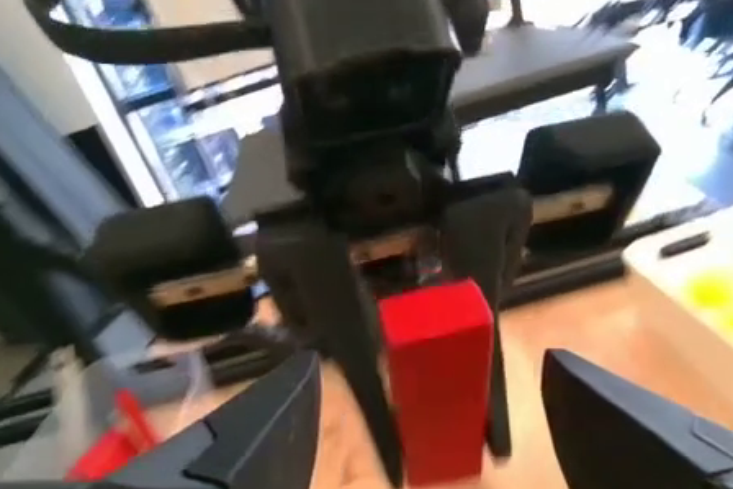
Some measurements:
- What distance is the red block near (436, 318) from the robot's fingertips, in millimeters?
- 15 mm.
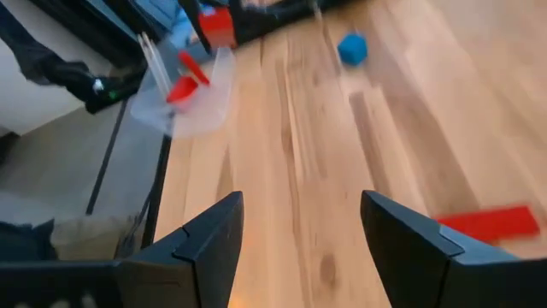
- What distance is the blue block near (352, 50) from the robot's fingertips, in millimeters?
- 338 mm.
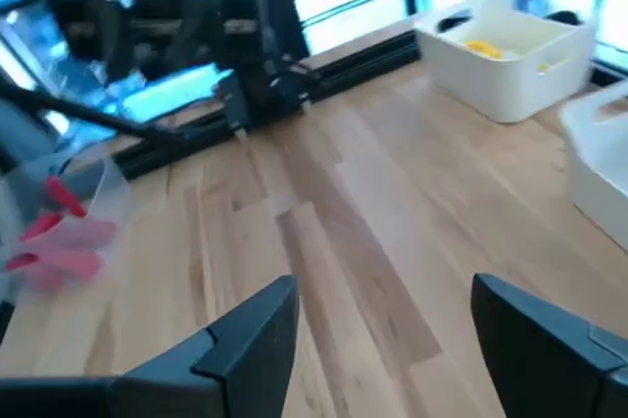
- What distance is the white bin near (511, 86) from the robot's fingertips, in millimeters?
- 402 mm.
